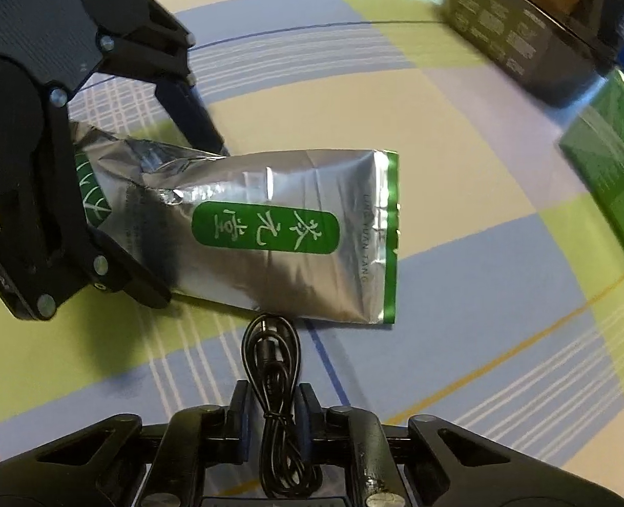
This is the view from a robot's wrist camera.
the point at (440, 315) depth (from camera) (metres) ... 0.183
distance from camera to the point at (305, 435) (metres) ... 0.095
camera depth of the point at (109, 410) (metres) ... 0.142
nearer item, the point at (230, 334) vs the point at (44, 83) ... point at (44, 83)
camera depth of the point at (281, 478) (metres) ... 0.113
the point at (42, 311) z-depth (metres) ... 0.100
